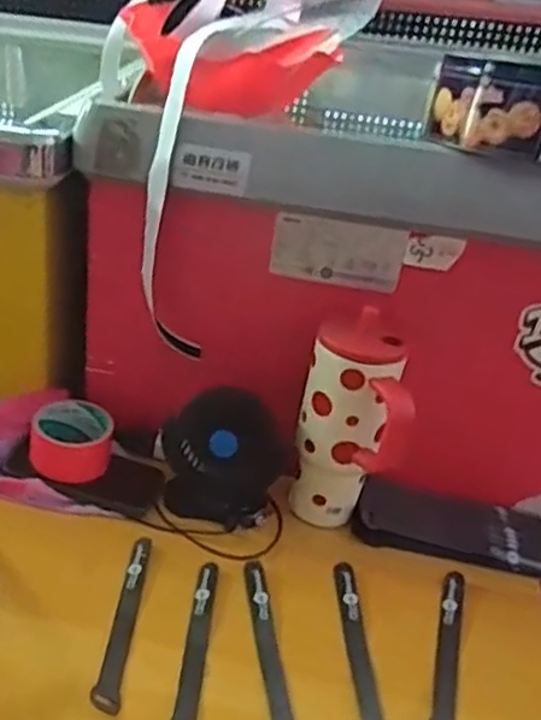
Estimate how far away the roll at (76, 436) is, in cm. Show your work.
Opposite edges: (29, 441), (112, 441)
True size ≈ 9.1 cm
Size in the image = 112 - 29 = 83 px
Focal length ≈ 750 px
Depth = focal length · true size / size in the image = 750 · 9.1 / 83 = 82.2 cm
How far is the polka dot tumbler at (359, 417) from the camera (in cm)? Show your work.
Opposite edges: (375, 307), (325, 528)
True size ≈ 22.5 cm
Size in the image = √((375 - 325)² + (528 - 307)²) = 227 px
Depth = focal length · true size / size in the image = 750 · 22.5 / 227 = 74.3 cm
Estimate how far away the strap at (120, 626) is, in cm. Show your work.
Opposite edges: (137, 539), (102, 712)
True size ≈ 15.8 cm
Size in the image = √((137 - 102)² + (712 - 539)²) = 177 px
Depth = focal length · true size / size in the image = 750 · 15.8 / 177 = 66.9 cm
